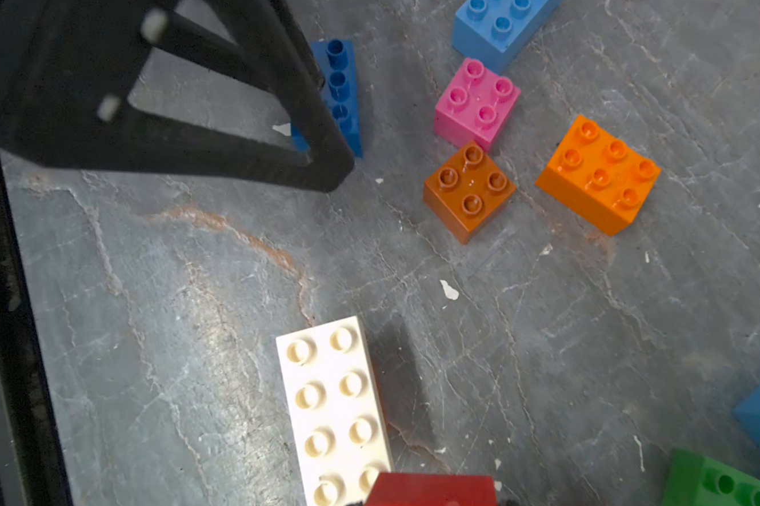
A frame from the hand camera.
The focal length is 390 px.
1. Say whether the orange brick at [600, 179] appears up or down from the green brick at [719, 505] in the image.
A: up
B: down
A
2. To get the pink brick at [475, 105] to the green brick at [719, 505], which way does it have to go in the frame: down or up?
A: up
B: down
B
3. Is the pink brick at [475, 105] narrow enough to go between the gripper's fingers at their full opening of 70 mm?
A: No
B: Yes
B
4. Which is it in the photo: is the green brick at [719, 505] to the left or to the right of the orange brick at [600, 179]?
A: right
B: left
A
